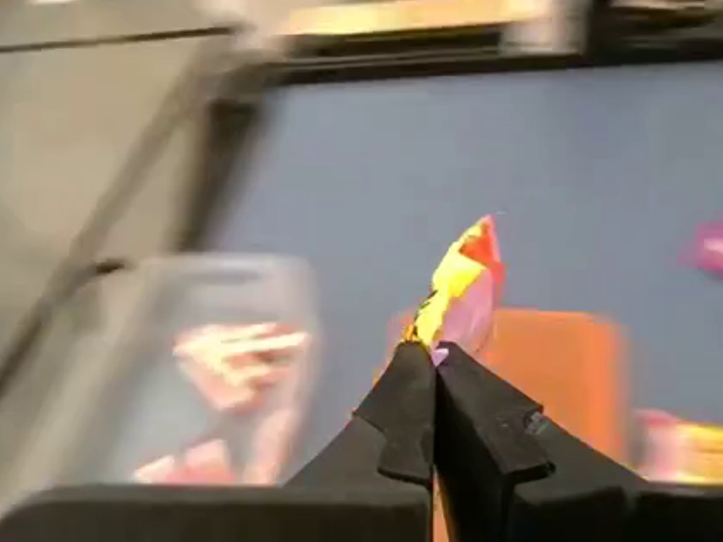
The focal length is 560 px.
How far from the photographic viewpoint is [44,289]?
74.26 inches

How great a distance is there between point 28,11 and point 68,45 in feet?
2.293

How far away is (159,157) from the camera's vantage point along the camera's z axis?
2.194 m

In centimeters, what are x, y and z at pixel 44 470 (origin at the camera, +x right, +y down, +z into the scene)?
(-19.5, 12.3, 34.4)

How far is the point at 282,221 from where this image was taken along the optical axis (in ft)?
1.761

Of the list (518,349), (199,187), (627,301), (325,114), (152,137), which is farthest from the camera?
(152,137)

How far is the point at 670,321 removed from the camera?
0.385 metres

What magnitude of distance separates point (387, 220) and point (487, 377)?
16.69 inches

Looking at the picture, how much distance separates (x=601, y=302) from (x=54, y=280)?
75.57 inches

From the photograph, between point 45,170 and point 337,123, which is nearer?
point 337,123

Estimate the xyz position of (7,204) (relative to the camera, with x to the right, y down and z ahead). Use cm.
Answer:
(-139.0, -26.1, 222.5)

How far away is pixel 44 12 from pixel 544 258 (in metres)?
3.832

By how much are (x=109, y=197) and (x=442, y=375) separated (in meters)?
2.249

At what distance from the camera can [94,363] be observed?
388mm

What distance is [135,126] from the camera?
7.768ft

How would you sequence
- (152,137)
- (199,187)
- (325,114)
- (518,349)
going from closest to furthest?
(518,349) → (199,187) → (325,114) → (152,137)

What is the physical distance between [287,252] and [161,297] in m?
0.118

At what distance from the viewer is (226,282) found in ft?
1.405

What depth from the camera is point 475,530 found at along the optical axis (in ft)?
0.245

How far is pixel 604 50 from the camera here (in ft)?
1.834

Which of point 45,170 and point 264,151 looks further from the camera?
point 45,170

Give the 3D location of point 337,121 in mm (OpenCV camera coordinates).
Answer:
(-26, -162, 612)

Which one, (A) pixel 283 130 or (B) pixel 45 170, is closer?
(A) pixel 283 130
